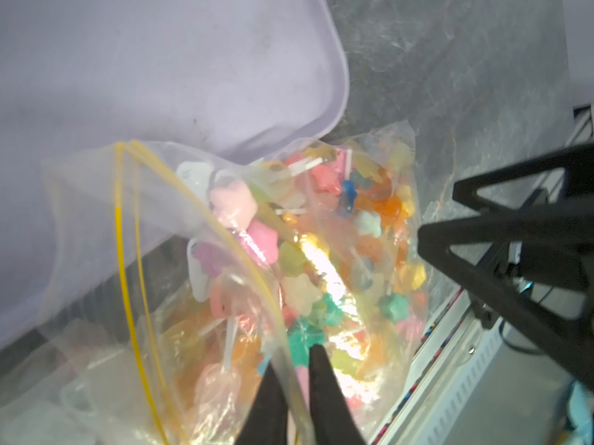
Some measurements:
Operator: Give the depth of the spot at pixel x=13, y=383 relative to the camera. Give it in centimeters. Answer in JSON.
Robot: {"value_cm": 9.8}
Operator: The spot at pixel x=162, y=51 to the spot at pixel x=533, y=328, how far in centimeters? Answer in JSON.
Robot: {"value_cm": 17.8}
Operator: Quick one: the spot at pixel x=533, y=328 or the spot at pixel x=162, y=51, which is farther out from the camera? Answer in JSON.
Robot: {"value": "spot at pixel x=162, y=51"}
